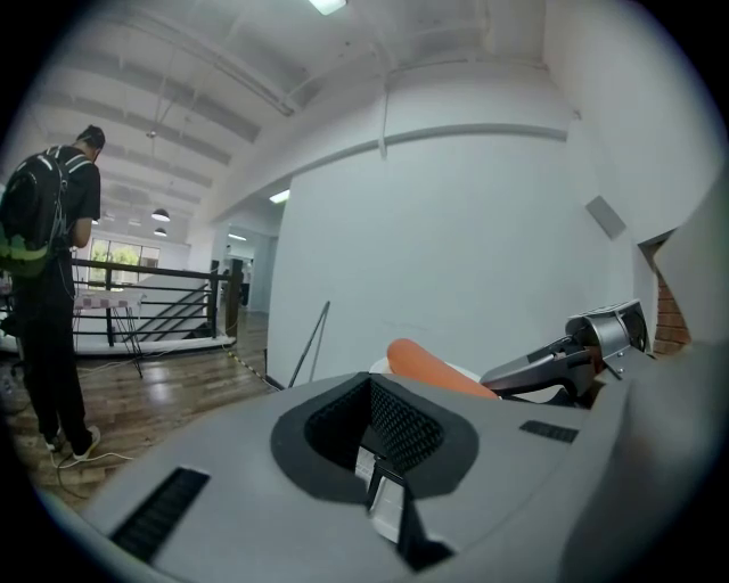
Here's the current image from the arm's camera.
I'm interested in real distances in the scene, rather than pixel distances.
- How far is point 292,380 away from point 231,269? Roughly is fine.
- 75 inches
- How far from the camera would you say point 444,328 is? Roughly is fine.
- 31 inches
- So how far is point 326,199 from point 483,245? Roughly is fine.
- 43 inches
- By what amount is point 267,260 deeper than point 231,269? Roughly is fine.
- 108 inches
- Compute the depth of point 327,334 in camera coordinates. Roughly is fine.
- 44 inches
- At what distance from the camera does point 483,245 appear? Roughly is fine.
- 29 inches
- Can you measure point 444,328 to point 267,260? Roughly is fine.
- 210 inches
